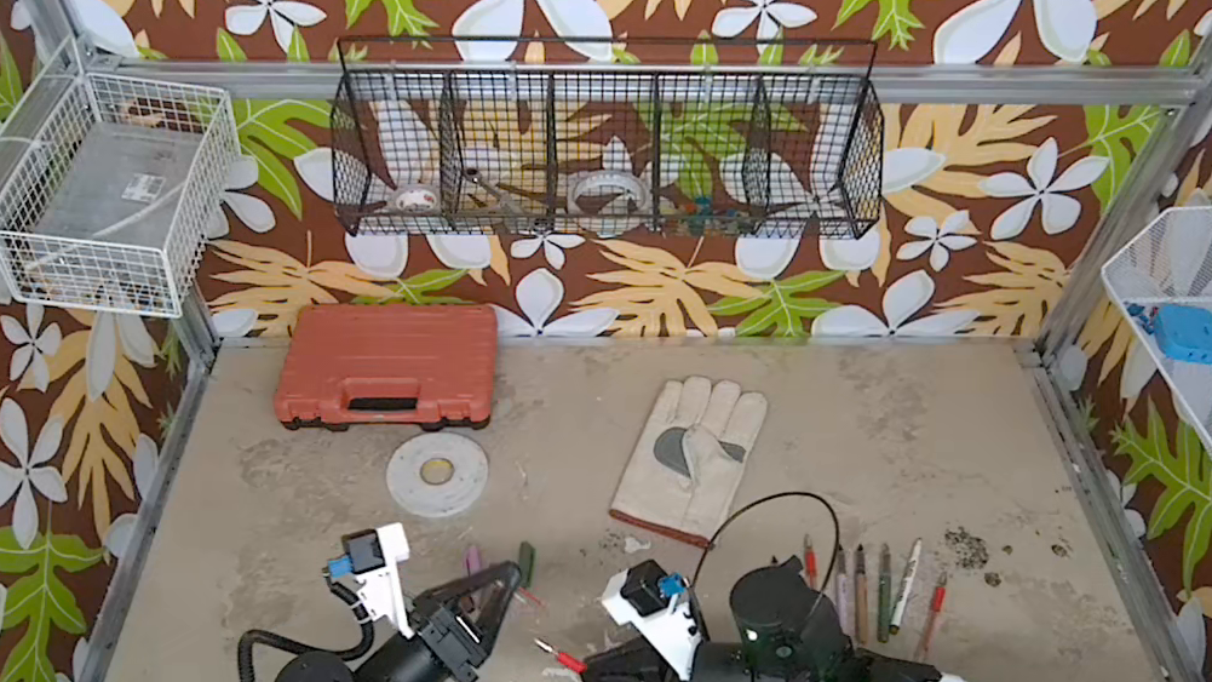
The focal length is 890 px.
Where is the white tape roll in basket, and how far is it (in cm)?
(615, 196), 109.2 cm
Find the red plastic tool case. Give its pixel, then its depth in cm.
(430, 366), 116.1 cm
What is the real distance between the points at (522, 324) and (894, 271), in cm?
50.5
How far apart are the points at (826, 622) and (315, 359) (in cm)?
78.6
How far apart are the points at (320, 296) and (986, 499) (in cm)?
89.7
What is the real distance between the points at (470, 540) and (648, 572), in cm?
40.4
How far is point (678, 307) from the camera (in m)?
1.222
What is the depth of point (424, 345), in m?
1.173
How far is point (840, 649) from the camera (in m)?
0.635
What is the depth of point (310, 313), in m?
1.198
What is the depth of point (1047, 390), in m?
1.213
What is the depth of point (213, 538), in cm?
103.2
